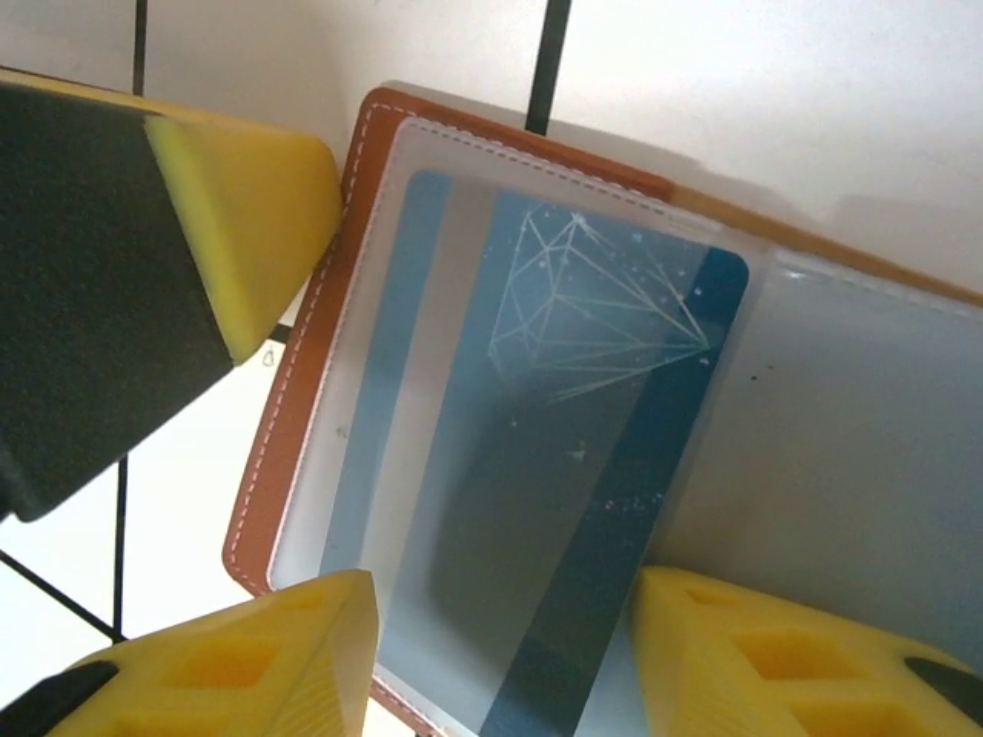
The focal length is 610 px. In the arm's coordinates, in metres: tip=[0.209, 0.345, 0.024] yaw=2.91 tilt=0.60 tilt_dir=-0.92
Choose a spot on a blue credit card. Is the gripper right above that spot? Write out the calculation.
Blue credit card: at (599, 399)
Where the gripper would land: (510, 593)
Error right in the picture ~ 0.014 m
Error up in the picture ~ 0.031 m
Picture right, in the arm's axes = (cos(yaw), sin(yaw)) = (cos(2.91), sin(2.91)) = (-0.973, 0.230)
Picture up, in the arm's axes = (-sin(yaw), cos(yaw)) = (-0.230, -0.973)
Move = error right * picture right + error up * picture up = 0.014 * (-0.973, 0.230) + 0.031 * (-0.230, -0.973) = (-0.021, -0.027) m
New position = tip + move = (0.209, 0.345) + (-0.021, -0.027) = (0.188, 0.318) m
Distance to move = sqrt((-0.021)**2 + (-0.027)**2) = 0.034 m
Lined up (within 0.02 m)? 0.034 >= 0.02, so no
